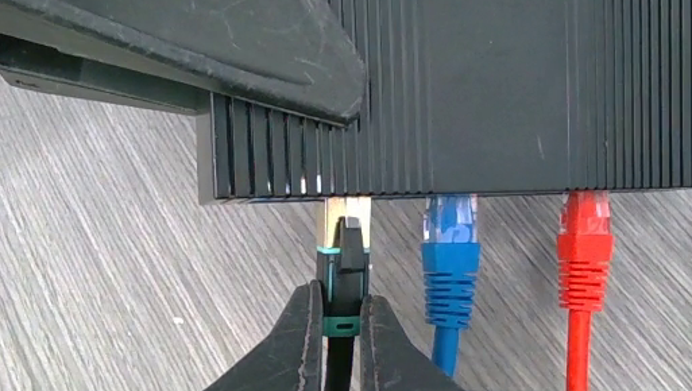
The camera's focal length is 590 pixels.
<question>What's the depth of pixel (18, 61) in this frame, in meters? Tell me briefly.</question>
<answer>About 0.136 m.</answer>
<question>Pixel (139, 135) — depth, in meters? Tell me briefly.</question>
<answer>Roughly 0.249 m.</answer>
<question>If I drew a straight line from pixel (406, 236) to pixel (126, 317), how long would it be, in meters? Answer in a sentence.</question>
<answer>That's roughly 0.109 m.</answer>
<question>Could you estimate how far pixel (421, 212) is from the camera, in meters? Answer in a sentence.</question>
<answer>I'd estimate 0.222 m.</answer>
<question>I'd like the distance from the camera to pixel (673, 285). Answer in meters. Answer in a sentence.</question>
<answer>Pixel (673, 285) sits about 0.201 m away.</answer>
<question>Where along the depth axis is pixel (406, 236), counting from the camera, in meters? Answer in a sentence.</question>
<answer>I'd estimate 0.218 m.</answer>
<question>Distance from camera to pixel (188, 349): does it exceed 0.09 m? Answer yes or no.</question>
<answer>yes</answer>
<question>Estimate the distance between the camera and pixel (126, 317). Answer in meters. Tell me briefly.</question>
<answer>Depth: 0.216 m.</answer>
